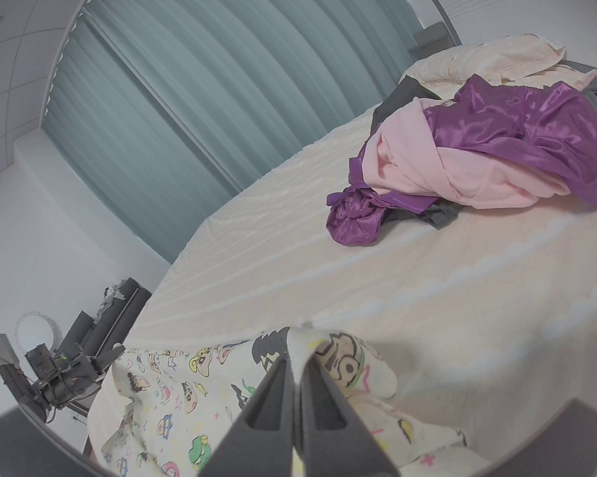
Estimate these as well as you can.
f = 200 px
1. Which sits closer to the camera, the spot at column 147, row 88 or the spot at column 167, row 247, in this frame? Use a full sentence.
The nearer to the camera, of the spot at column 147, row 88 and the spot at column 167, row 247, is the spot at column 147, row 88.
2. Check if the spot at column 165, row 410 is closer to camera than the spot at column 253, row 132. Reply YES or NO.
YES
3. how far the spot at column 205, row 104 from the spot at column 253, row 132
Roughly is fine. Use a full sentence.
The distance separating the spot at column 205, row 104 and the spot at column 253, row 132 is roughly 16 in.
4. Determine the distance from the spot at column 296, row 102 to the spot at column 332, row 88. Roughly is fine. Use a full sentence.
The distance separating the spot at column 296, row 102 and the spot at column 332, row 88 is roughly 10 in.
